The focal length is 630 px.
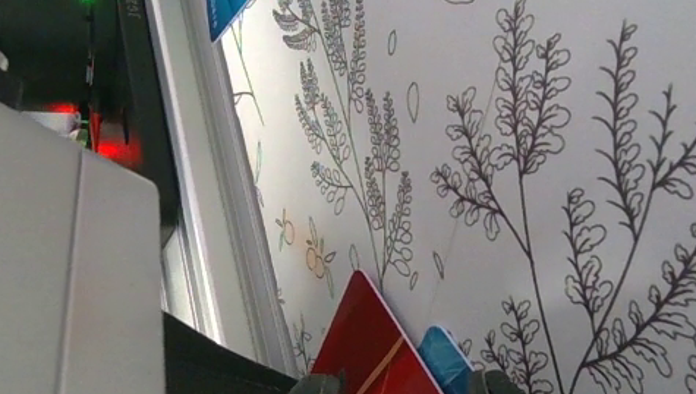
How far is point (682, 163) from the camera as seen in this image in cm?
6.9

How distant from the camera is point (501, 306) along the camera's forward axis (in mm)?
96

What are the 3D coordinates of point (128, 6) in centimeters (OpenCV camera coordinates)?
(-8.4, -7.3, 24.6)

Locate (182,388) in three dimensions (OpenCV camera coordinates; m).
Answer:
(-0.034, 0.040, 0.134)

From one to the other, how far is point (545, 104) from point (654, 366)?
0.037 meters

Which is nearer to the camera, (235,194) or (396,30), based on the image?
(396,30)

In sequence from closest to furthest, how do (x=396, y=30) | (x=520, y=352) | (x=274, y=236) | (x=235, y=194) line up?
(x=520, y=352), (x=396, y=30), (x=274, y=236), (x=235, y=194)

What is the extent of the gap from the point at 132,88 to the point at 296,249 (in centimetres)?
11.3

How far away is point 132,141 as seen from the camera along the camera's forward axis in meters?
0.233

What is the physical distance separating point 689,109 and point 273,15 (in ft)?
0.379

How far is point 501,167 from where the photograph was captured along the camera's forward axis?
3.72 inches

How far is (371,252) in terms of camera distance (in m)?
0.126

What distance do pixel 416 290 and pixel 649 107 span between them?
5.5cm

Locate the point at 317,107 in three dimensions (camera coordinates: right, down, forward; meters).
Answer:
(-0.007, -0.020, 0.143)

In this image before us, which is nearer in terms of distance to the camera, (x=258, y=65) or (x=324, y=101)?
(x=324, y=101)

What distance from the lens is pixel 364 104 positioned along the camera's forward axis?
126 mm

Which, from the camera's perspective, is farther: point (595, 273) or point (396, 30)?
point (396, 30)

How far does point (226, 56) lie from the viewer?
19.1cm

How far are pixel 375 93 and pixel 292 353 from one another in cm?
8.1

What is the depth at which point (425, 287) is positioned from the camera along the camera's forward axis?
112 millimetres

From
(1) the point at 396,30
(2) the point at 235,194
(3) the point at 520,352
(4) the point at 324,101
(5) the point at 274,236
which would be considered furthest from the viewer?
(2) the point at 235,194

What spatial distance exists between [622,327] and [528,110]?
33 mm

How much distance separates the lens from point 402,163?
0.116 m
